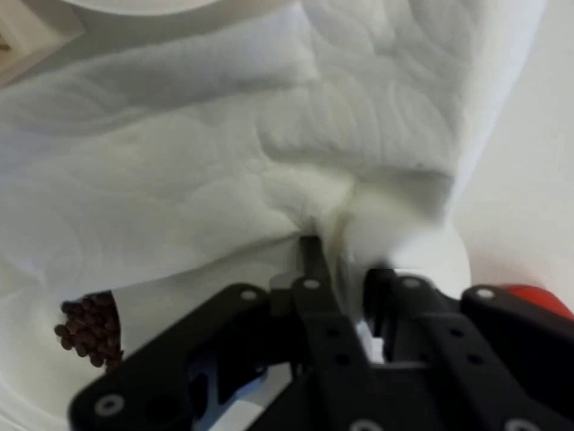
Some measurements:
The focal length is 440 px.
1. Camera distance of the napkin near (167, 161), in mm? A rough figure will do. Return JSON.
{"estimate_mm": 168}
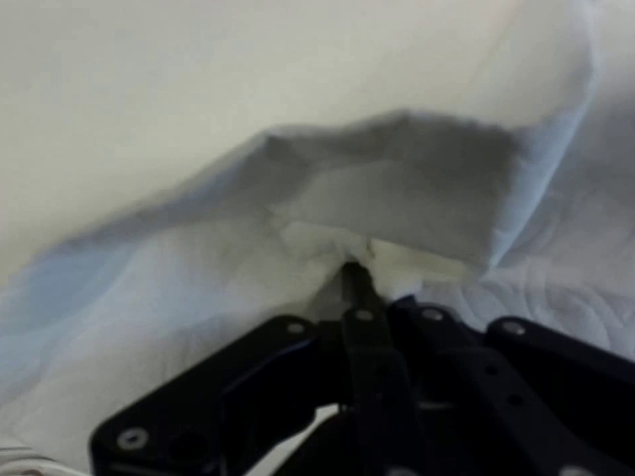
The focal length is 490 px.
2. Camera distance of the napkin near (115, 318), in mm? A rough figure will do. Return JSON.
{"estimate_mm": 168}
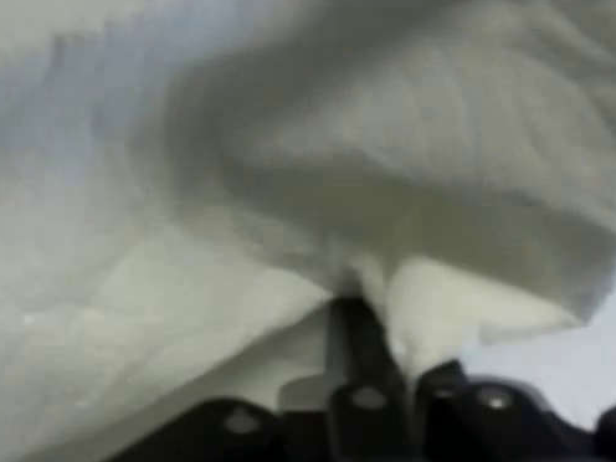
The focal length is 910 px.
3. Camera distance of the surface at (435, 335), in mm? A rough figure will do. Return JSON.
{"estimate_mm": 151}
